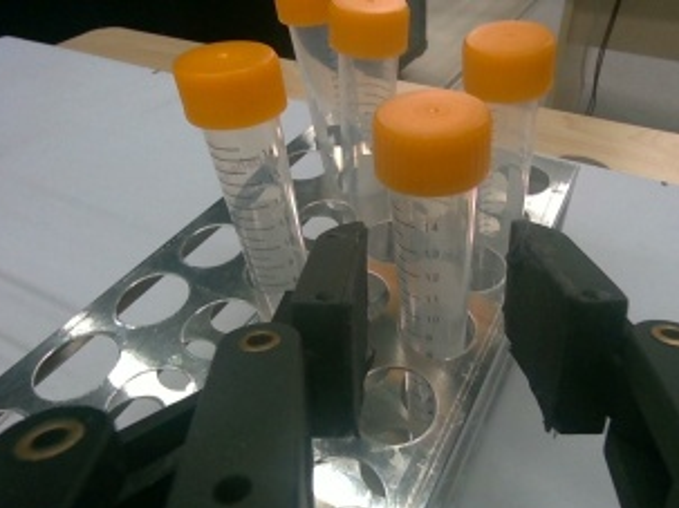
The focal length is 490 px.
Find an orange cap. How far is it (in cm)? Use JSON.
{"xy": [229, 81], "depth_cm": 9.2}
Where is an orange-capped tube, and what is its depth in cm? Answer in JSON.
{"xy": [433, 121], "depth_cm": 7.4}
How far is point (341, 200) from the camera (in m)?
0.158
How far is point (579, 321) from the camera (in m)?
0.075
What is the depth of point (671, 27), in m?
1.210
